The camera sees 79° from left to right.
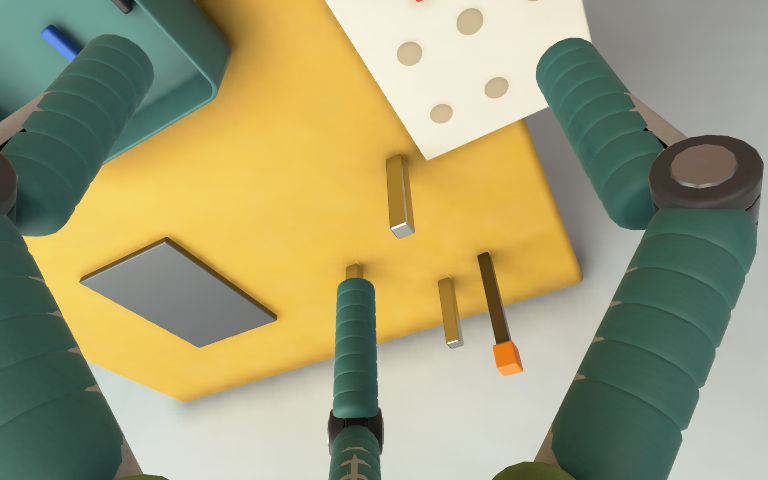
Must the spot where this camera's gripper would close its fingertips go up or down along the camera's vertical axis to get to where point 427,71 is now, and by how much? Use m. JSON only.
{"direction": "up", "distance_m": 0.087}

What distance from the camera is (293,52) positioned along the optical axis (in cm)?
29.7

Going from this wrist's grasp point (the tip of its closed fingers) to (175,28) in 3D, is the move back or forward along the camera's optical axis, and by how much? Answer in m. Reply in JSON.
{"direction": "forward", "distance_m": 0.114}

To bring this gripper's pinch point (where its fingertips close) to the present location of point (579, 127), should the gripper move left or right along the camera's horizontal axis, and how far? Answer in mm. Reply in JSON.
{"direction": "right", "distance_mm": 46}

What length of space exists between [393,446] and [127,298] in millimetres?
321

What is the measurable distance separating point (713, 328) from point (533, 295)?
47.9cm

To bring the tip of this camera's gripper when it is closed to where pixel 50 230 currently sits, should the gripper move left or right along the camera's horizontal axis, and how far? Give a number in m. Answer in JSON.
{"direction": "left", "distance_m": 0.045}

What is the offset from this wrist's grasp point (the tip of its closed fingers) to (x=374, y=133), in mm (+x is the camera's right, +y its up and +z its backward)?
(2, 58, -219)

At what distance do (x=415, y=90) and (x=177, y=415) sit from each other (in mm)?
623

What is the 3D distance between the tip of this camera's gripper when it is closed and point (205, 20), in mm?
202

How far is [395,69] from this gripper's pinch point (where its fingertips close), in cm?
19.2

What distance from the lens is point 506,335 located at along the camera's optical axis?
0.394 metres

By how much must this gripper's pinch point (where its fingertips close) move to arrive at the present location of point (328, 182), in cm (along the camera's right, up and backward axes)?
(-3.7, 2.6, -25.3)

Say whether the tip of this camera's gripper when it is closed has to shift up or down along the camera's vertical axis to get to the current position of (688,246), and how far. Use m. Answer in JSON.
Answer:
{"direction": "down", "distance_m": 0.023}

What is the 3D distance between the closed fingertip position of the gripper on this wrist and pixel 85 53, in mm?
64

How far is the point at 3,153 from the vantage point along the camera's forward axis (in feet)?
0.232

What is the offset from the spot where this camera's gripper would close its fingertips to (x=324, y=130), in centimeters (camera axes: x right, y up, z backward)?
(-3.5, 5.9, -21.5)

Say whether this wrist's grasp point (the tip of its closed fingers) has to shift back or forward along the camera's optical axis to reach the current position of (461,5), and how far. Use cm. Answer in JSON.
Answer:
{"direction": "forward", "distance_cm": 14.1}

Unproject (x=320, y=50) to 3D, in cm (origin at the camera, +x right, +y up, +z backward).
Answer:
(-4.1, 12.1, -29.7)

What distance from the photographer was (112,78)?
90mm
